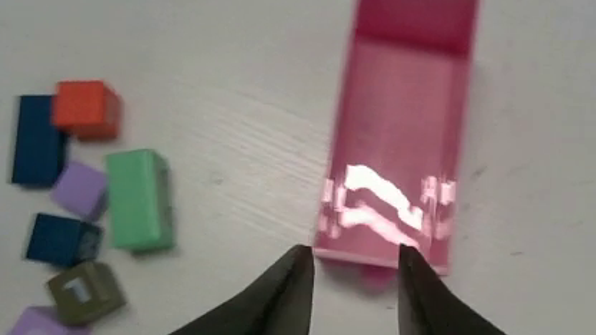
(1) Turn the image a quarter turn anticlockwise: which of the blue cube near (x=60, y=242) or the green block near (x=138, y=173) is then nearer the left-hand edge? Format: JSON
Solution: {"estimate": "the green block"}
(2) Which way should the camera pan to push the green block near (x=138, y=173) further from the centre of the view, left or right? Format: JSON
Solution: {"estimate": "right"}
